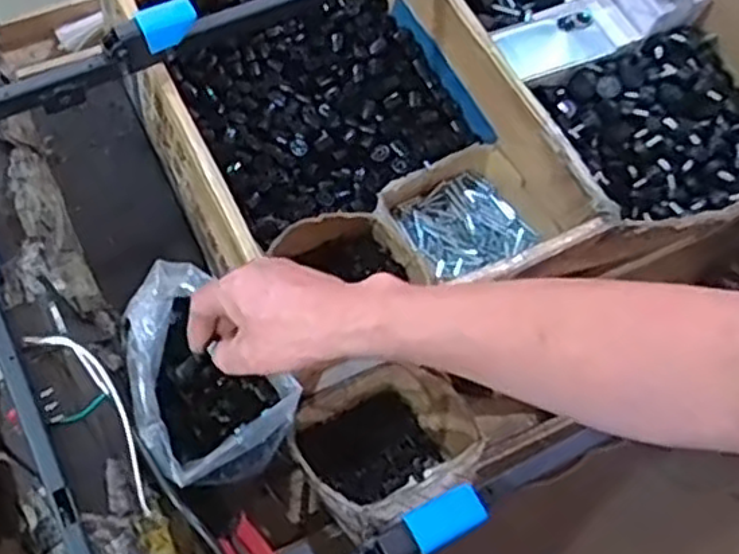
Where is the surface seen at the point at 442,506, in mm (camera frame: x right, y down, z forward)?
(46, 155, 597)

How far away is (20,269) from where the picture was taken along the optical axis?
2.146ft

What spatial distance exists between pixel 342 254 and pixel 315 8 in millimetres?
334

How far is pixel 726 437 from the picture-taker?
48.1 centimetres

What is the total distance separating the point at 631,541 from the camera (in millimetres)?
1502

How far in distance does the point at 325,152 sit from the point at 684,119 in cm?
42.3

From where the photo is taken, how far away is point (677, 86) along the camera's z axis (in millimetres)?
1037

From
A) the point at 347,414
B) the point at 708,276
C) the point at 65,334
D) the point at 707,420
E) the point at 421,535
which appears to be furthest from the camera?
the point at 708,276

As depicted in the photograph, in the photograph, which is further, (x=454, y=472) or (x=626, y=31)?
(x=626, y=31)

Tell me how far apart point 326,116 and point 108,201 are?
0.275 metres

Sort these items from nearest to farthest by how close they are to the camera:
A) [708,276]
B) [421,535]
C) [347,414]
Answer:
1. [421,535]
2. [347,414]
3. [708,276]

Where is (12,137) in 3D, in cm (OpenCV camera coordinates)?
(-33.0, -12.9, 70.8)

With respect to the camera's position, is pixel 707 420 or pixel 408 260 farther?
pixel 408 260

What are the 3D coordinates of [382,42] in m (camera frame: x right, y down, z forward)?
(0.015, -0.287, 0.992)

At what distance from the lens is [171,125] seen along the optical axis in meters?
0.781

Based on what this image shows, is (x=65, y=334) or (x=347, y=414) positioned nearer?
(x=65, y=334)

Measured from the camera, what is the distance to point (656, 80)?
40.85 inches

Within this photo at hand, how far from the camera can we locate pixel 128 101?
3.140ft

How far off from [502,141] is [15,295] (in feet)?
1.774

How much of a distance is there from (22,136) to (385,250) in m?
0.390

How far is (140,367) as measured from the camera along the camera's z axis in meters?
0.667

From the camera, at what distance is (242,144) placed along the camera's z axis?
36.27 inches

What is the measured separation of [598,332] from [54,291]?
1.366 ft
